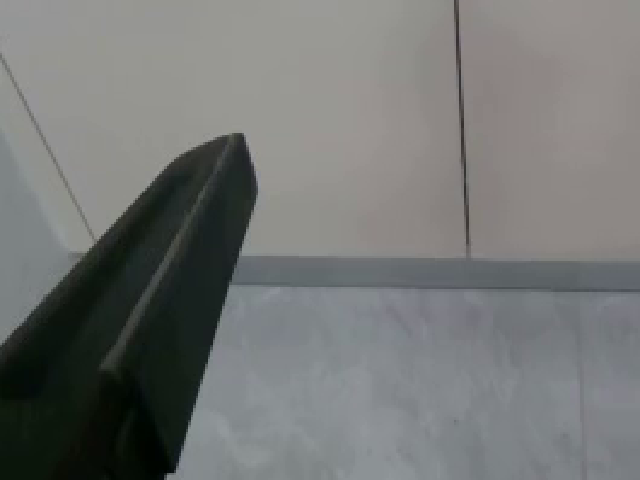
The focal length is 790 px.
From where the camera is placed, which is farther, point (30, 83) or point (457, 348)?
point (457, 348)

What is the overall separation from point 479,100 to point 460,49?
58 millimetres

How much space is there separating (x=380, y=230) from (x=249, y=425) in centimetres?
26.0

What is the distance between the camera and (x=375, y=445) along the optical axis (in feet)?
2.830

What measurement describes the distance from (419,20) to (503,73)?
3.50 inches

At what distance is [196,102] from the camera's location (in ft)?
2.472

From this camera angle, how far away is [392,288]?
986mm

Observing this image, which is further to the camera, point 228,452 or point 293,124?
point 228,452

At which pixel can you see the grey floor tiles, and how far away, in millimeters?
[518,423], 846 millimeters

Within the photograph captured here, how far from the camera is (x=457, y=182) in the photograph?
77.4 cm

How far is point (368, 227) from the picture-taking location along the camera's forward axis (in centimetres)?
84.3

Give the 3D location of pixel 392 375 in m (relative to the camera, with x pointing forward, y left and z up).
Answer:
(0.915, -0.086, -0.154)

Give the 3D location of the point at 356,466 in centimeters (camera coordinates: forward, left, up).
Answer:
(84.9, -4.2, -23.7)

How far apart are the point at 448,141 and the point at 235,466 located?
41.2 cm

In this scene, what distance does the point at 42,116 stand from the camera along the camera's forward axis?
2.617ft

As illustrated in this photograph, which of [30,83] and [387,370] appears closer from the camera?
[30,83]

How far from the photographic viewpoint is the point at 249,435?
90.0 cm

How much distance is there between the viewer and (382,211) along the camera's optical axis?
0.821m
